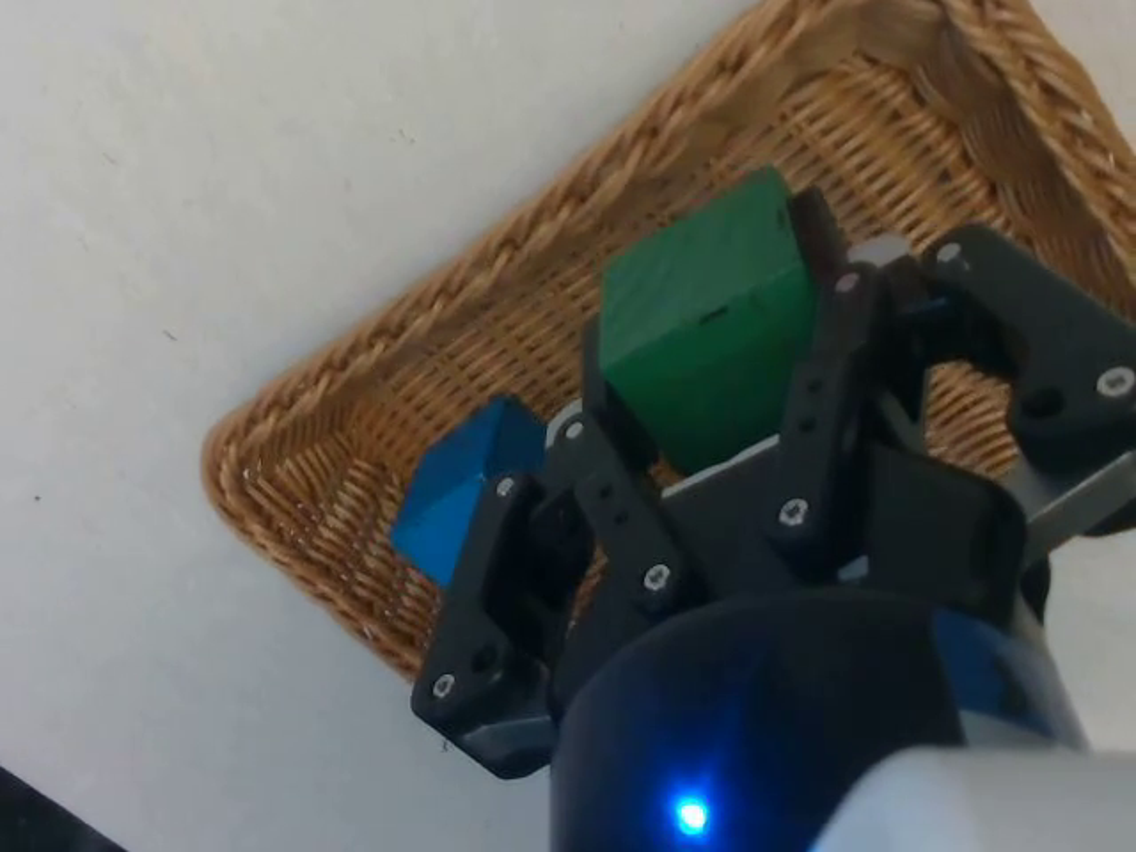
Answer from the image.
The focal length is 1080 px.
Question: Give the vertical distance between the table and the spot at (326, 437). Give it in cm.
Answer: Its height is 2.5 centimeters.

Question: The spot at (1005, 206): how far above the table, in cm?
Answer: It's 1.6 centimeters up.

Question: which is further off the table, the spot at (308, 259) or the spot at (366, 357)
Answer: It's the spot at (366, 357).

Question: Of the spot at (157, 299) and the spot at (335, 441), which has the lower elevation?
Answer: It's the spot at (157, 299).

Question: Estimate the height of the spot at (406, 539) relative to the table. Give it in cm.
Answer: Its height is 6.6 centimeters.

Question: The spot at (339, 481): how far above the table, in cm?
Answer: Its height is 2.9 centimeters.

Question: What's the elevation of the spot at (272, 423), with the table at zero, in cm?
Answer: Its height is 6.1 centimeters.

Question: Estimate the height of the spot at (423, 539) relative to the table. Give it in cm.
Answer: Its height is 6.7 centimeters.

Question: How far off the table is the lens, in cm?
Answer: It's 34.3 centimeters up.

